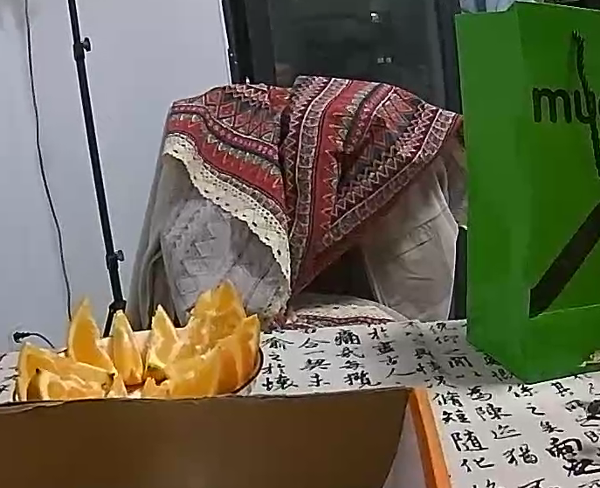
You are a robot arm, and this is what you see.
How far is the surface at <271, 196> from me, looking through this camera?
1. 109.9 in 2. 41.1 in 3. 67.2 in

2

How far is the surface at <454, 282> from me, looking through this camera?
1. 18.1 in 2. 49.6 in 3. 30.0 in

2

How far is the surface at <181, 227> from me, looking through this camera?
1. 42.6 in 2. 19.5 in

1

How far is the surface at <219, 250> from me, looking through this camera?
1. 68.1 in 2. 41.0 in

2

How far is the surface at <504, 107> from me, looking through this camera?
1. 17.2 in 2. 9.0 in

1

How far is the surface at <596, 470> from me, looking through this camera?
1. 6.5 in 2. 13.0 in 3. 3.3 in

2

